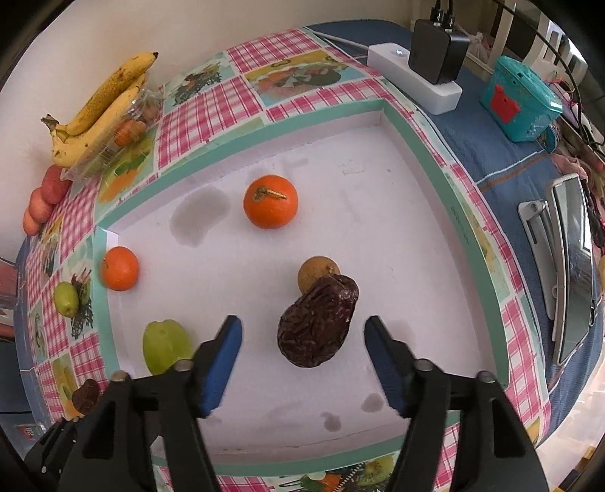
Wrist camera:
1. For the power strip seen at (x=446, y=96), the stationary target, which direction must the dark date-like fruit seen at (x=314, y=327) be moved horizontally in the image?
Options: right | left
right
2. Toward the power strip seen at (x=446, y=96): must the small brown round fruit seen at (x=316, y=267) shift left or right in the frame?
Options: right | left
right
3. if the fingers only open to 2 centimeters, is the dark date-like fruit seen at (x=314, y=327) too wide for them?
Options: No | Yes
Yes
